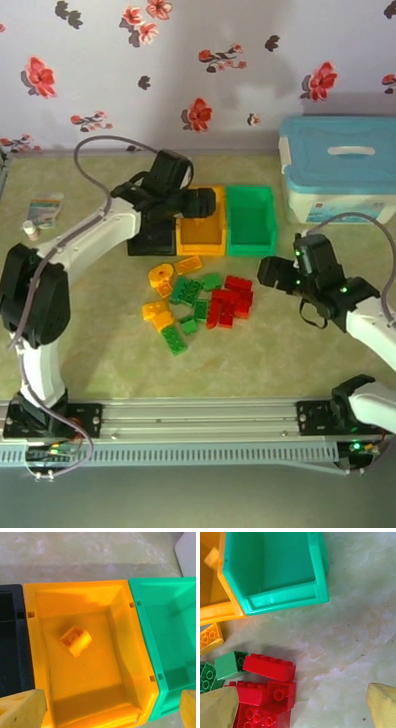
The orange bin near (79, 588) lies to the gripper's left.
To bring the jaws onto the orange bin near (79, 588) vertically in the wrist view, the gripper should travel 20 millimeters up.
The along-axis distance from the fingertips to the orange bin near (79, 588) works out to 126 millimeters.
